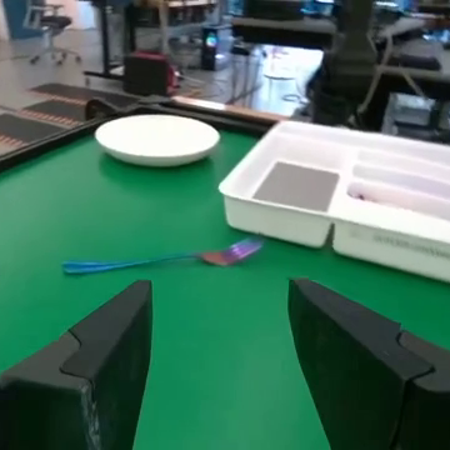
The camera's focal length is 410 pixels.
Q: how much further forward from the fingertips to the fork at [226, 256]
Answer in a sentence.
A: For the fingertips to be even with the fork at [226, 256], the arm must advance 29.2 centimetres.
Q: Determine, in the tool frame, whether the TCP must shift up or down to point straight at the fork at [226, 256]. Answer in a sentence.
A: To aim directly at the fork at [226, 256], the end effector must shift, in its own frame, down.
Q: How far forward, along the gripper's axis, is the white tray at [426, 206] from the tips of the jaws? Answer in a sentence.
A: Projected onto the approach axis, the distance from the fingertips to the white tray at [426, 206] comes to 34.5 centimetres.
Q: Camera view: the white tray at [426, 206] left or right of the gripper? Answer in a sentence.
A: The side of the gripper that the white tray at [426, 206] is on is the right.
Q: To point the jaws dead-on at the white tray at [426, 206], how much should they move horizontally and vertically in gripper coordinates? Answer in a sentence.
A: To center the white tray at [426, 206] on the tool axis, the gripper moves 26.7 centimetres right and 7.6 centimetres down.
